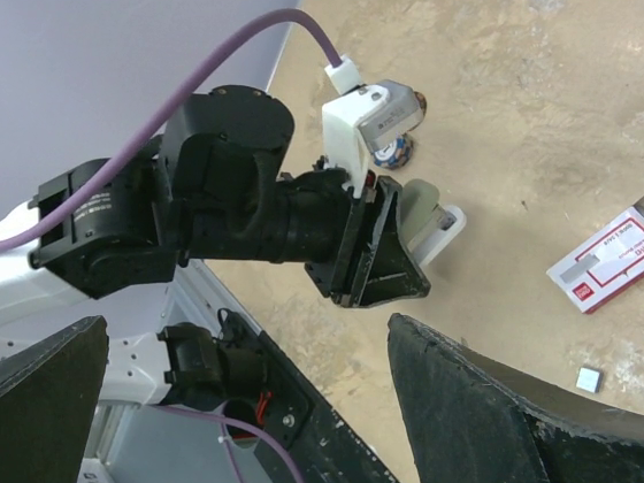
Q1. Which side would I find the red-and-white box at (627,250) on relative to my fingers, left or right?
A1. Right.

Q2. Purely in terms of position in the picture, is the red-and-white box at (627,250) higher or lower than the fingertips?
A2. Higher.

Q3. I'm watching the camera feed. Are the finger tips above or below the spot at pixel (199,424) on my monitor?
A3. Above.

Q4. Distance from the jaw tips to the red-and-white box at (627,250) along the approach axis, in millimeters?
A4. 146 millimeters.

